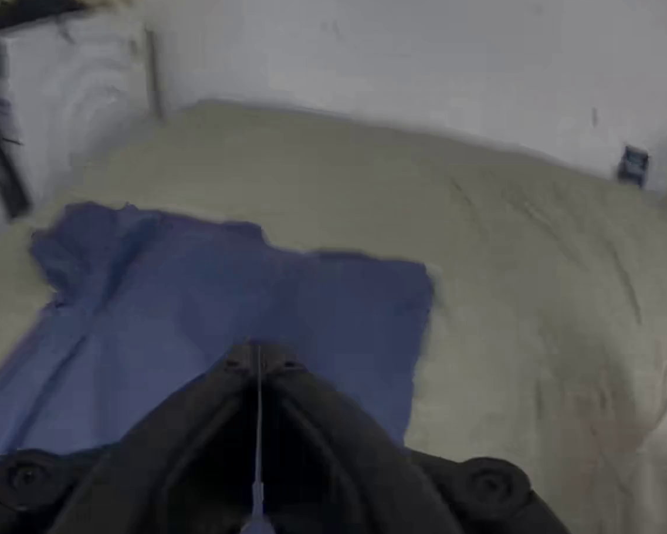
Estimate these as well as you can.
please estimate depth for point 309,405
8.1 centimeters
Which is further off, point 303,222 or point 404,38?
point 404,38
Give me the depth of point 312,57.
87.9 centimeters
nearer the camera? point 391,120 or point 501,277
point 501,277
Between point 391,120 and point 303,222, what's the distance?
68.2 centimeters
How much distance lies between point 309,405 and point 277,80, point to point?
106.9 centimeters
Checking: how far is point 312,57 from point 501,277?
82.6 centimeters
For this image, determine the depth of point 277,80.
93.3 centimeters
